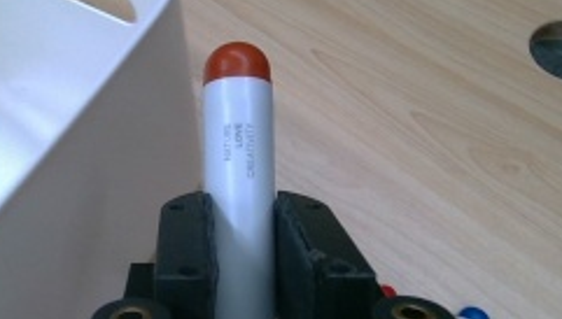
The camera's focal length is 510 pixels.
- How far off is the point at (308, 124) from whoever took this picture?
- around 0.315 m
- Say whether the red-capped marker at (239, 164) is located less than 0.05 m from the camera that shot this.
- no
